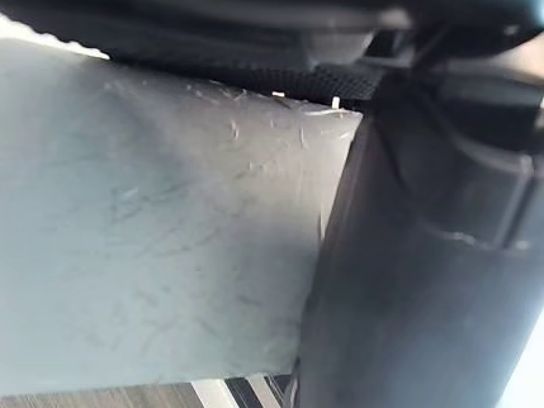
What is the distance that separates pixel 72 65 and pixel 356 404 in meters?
0.08

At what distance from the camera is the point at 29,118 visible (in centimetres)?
7.6

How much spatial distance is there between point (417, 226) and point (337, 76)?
4.0 cm

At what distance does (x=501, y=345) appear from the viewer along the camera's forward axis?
2.26 inches

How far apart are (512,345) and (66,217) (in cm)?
7.9

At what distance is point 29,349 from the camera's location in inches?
3.15

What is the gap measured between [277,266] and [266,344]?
1.6 cm

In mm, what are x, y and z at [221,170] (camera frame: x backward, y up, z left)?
(-81, 7, 10)

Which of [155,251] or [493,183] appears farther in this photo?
[155,251]

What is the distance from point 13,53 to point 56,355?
0.191 ft

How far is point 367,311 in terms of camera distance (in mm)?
62

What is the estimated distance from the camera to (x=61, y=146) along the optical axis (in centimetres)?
7.6

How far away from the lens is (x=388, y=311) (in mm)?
59

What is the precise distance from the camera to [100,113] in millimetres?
78

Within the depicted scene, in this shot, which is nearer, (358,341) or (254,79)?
(358,341)

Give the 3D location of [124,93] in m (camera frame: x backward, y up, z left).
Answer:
(-0.079, 0.022, 0.029)

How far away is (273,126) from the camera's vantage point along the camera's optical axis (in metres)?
0.09

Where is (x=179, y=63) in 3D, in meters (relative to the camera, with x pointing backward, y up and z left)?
(-0.078, 0.028, 0.018)

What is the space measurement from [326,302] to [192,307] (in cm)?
2.7

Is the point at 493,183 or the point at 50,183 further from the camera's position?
the point at 50,183

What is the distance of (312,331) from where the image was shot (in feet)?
0.24
